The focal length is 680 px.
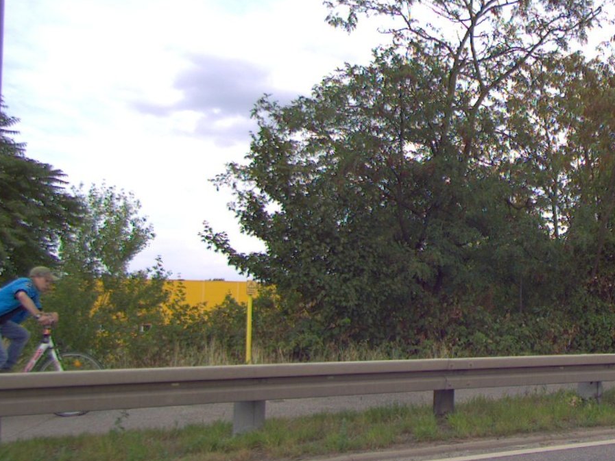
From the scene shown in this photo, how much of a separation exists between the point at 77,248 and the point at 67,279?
3.37 metres

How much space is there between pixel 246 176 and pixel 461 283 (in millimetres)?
4016

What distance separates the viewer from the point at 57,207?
15408 mm

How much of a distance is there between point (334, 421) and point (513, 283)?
296 inches

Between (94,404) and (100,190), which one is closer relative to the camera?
(94,404)

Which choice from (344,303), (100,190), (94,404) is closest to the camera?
(94,404)

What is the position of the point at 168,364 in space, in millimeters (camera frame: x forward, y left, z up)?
(10716, 2049, -1954)

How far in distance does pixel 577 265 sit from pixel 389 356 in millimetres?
5051

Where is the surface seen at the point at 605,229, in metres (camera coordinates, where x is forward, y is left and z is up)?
(13.05, -6.08, 0.07)

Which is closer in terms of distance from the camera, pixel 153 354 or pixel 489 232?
pixel 153 354

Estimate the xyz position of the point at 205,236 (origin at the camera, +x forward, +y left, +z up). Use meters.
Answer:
(10.51, 1.45, -0.11)

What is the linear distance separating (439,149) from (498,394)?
5.79 m

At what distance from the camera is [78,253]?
76.2 feet

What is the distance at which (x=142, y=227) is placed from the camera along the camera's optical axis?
914 inches

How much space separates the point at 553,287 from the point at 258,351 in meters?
5.96

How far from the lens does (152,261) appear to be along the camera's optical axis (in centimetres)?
1116

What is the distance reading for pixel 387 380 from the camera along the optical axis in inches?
249

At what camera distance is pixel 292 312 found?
12.5 m

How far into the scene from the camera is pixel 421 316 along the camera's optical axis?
1219 centimetres

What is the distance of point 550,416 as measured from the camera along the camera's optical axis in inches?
265

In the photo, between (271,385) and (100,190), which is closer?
(271,385)

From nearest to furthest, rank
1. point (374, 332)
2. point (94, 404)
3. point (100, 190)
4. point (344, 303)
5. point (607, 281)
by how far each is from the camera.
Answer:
point (94, 404)
point (344, 303)
point (374, 332)
point (607, 281)
point (100, 190)

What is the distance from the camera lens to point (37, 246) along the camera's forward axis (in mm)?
16580
